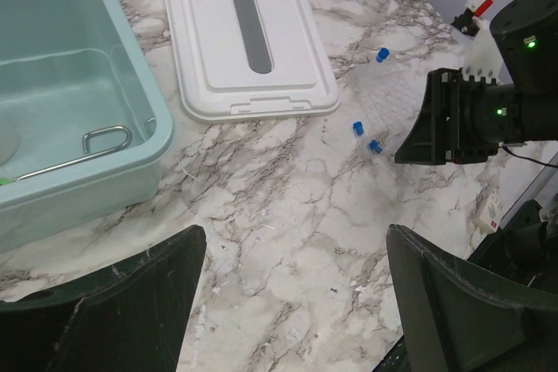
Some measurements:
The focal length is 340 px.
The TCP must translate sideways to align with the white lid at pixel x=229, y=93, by 10 centimetres left.
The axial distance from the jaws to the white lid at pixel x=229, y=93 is 29 centimetres.
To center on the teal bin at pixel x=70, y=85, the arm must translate left.
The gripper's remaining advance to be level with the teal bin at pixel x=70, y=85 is 25 centimetres.
